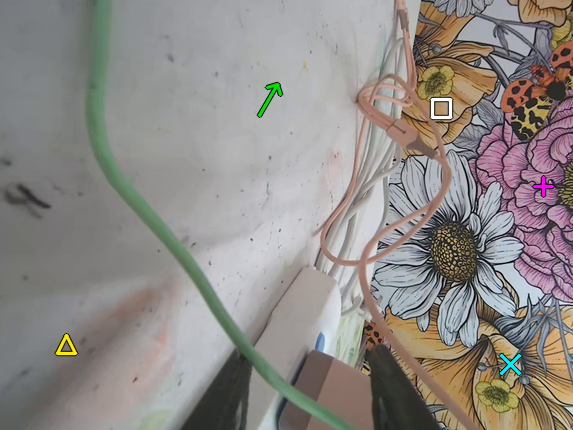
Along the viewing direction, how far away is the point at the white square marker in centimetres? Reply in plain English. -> In this image, the depth of the point at the white square marker is roughly 49.1 cm.
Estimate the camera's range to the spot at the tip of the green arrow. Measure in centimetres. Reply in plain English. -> The spot at the tip of the green arrow is at a depth of 13.9 cm.
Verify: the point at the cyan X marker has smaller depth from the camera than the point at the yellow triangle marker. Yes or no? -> no
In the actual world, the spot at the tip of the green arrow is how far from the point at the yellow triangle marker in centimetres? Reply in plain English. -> The estimated distance from the point at the yellow triangle marker to the spot at the tip of the green arrow is 11.9 cm.
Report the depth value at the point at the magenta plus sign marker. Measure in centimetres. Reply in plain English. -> In this image, the depth of the point at the magenta plus sign marker is roughly 43.4 cm.
